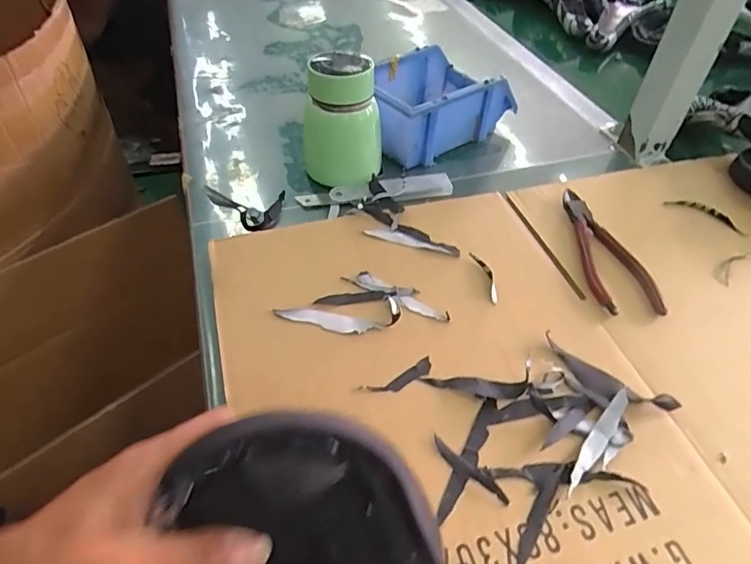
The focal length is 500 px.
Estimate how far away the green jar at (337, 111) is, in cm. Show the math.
Edge pixels: (336, 51), (345, 184)
True size across the view ≈ 13.9 cm
Size in the image = √((345 - 336)² + (184 - 51)²) = 133 px
Depth = focal length · true size / size in the image = 500 · 13.9 / 133 = 52.3 cm
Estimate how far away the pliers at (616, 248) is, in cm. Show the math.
Edge pixels: (562, 198), (666, 314)
True size across the view ≈ 14.0 cm
Size in the image = √((666 - 562)² + (314 - 198)²) = 156 px
Depth = focal length · true size / size in the image = 500 · 14.0 / 156 = 44.9 cm
